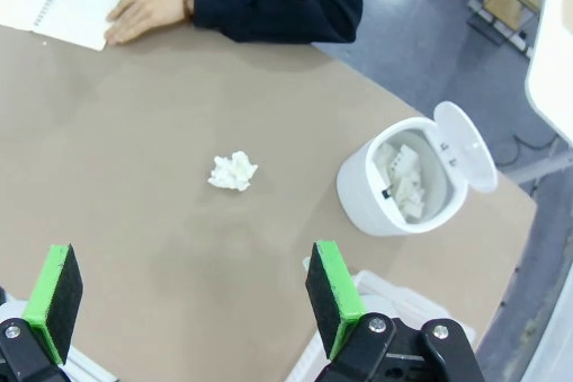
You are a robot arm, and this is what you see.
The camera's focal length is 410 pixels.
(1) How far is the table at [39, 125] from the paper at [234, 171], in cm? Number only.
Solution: 31.8
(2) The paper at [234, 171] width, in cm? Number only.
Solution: 5.6
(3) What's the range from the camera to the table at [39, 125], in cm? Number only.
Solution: 60.5
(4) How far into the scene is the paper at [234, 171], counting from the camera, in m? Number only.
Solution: 0.588
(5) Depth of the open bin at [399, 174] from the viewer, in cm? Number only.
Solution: 53.0
